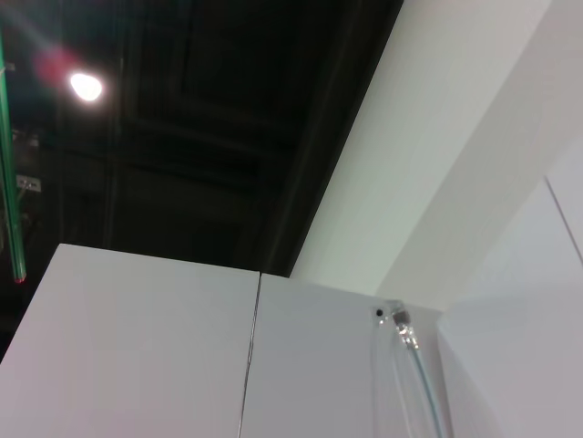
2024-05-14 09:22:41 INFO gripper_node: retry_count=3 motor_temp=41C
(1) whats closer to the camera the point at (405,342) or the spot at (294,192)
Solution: It's the point at (405,342).
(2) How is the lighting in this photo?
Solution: It is uneven, with a bright glaring lamp against a very dark ceiling and softly lit pale panels below.
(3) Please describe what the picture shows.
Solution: It is an upward view of pale wall panels and a white beam under a dark ceiling with a bright light, with a green rod-like object at the left edge and a clear fitting with a thin bluish tube or cable near the lower right.
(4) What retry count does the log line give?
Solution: The retry count is 3.
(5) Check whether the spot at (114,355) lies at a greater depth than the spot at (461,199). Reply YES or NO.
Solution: NO
